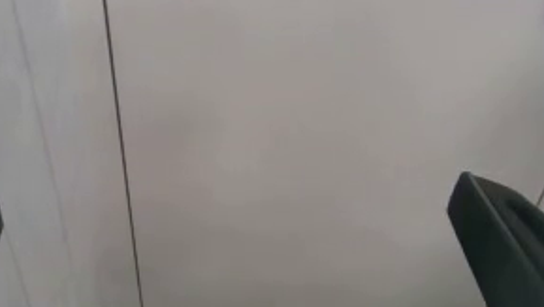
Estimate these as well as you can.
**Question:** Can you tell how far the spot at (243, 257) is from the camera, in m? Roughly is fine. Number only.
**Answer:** 0.77

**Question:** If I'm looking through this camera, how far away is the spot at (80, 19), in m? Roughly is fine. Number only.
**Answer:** 0.55

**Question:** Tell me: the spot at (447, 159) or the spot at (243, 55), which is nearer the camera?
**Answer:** spot at (243, 55)

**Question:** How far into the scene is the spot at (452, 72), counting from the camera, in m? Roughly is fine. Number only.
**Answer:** 0.64

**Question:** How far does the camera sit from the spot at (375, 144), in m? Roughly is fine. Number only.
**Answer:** 0.68

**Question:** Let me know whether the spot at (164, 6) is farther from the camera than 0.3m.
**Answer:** Yes.

